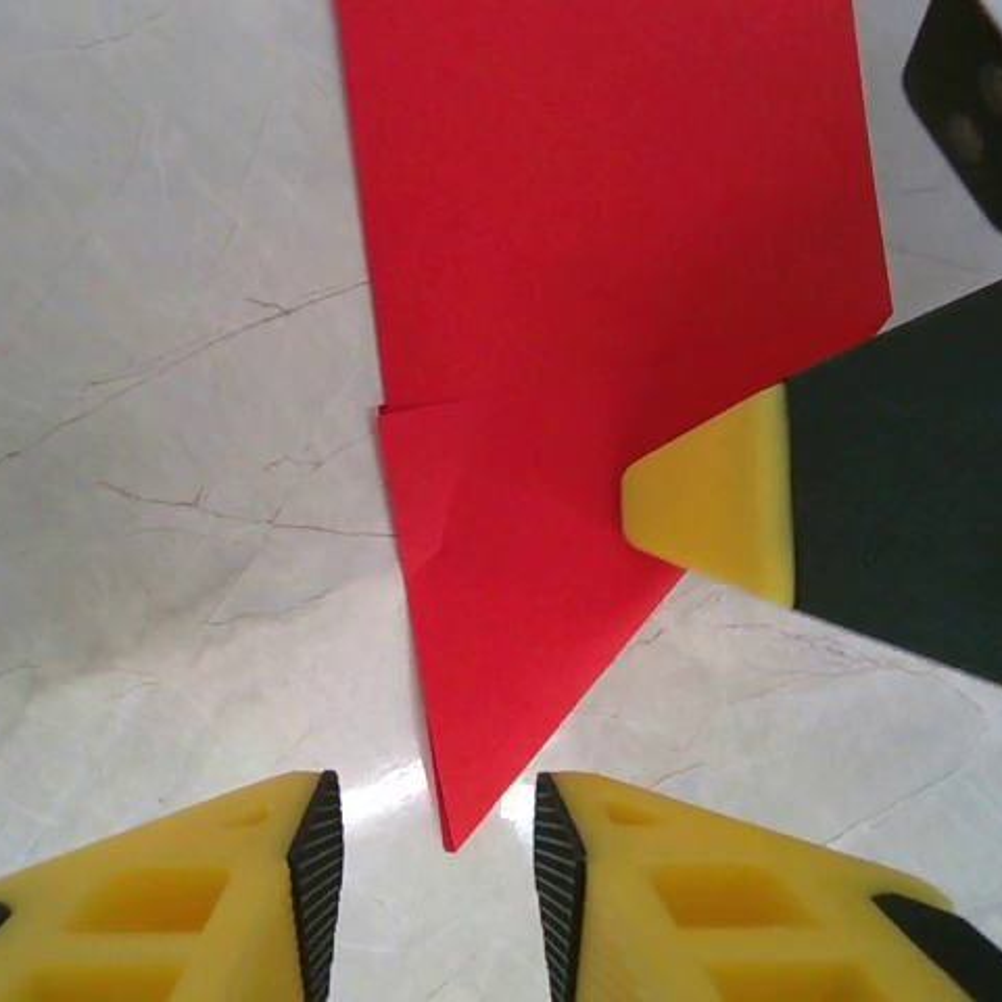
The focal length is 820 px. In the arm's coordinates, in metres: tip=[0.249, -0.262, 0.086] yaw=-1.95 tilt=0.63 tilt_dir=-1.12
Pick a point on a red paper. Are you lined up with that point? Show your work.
Red paper: pixel (621, 213)
Where the gripper would land if it went straight down: (272, 690)
Gap right in the picture: about 0.078 m
Gap up in the picture: about 0.100 m
Picture right, in the arm's axes = (cos(yaw), sin(yaw)) = (cos(-1.95), sin(-1.95)) = (-0.370, -0.929)
Picture up, in the arm's axes = (-sin(yaw), cos(yaw)) = (0.929, -0.370)
Move = gap right * picture right + gap up * picture up = 0.078 * (-0.370, -0.929) + 0.100 * (0.929, -0.370) = (0.064, -0.109) m
Target = tip + move = (0.249, -0.262) + (0.064, -0.109) = (0.313, -0.371) m
Length of the move = sqrt(0.064^2 + (-0.109)^2) = 0.126 m
Lined up (within 0.02 m)? 0.126 >= 0.02, so no
